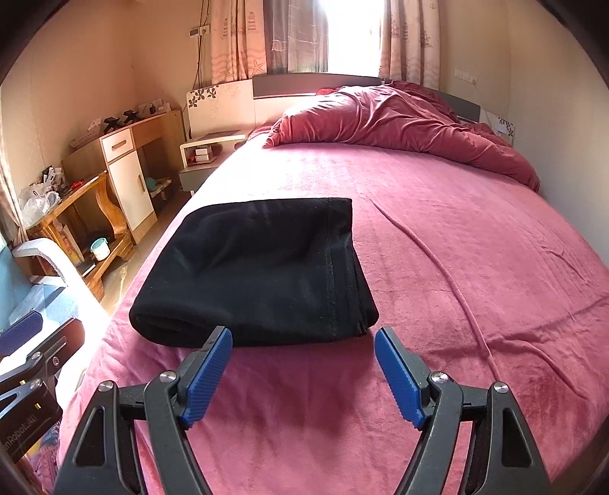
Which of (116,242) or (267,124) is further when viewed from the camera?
(267,124)

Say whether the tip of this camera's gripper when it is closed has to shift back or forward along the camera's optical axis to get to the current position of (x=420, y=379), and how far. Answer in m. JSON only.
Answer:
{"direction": "back", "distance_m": 0.056}

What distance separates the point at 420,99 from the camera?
3.090 feet

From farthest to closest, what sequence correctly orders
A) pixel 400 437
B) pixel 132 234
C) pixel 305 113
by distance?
pixel 132 234 → pixel 305 113 → pixel 400 437

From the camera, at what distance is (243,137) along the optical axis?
56.17 inches

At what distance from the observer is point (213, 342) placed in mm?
104

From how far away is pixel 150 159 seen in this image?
1.685 metres

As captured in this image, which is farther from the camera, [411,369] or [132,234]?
[132,234]

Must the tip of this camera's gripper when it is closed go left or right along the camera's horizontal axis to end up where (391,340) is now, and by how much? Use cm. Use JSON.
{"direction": "right", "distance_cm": 4.1}

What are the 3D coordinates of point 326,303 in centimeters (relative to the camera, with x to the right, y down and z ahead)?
(2.3, 3.7, 22.1)

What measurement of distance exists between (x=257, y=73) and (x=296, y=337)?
1.826 meters

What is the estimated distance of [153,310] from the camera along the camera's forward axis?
8.09 inches

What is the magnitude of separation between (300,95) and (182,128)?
103.0 centimetres

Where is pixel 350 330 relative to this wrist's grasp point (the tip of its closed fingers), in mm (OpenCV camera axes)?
(42, 22, 72)

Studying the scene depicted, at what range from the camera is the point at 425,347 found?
23.8 cm

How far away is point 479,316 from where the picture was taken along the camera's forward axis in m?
0.265

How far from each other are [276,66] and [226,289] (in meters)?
1.820

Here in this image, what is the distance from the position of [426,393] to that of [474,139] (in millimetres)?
1242

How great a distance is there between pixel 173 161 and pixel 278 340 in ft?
7.083

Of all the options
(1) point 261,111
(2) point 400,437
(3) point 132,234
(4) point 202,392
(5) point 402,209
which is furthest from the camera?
(1) point 261,111

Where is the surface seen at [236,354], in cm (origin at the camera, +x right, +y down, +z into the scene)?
(-7.2, 9.9, 24.2)

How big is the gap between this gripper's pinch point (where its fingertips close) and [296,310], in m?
0.088

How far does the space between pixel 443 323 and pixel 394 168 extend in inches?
24.83

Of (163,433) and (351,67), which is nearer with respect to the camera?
(163,433)

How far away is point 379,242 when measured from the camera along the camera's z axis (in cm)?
40.4

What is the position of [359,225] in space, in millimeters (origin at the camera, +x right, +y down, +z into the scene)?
(111, -77, 447)

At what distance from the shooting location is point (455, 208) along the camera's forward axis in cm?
51.6
